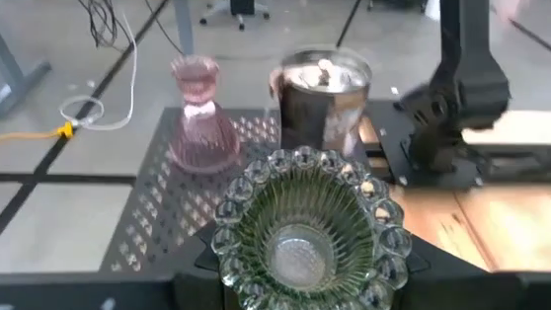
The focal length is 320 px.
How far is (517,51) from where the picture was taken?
8.658 ft

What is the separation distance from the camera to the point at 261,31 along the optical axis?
302.6 cm

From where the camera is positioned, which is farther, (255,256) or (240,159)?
(240,159)

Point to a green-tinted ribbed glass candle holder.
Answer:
(307, 234)

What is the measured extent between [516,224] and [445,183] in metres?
0.098

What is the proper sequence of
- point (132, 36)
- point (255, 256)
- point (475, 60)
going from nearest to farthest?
point (255, 256), point (475, 60), point (132, 36)

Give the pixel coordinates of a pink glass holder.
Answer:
(197, 114)

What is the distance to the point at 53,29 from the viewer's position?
2873mm

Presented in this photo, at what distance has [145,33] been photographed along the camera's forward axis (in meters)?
2.841

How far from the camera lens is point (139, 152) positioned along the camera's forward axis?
1684 mm

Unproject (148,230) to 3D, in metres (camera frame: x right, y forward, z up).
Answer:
(-0.099, 0.245, -0.059)

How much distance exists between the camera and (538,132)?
0.568 meters

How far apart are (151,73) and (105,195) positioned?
1.177 metres

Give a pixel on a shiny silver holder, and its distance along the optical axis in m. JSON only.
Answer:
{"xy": [327, 96], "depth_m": 0.249}

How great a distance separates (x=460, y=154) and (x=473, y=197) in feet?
0.225

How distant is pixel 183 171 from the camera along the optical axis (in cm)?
29.3

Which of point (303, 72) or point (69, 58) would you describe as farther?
point (69, 58)

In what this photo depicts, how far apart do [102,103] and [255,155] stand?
2075 mm

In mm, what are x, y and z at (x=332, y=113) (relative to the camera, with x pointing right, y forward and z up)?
(45, 256, 33)

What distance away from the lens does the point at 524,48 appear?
2.676m
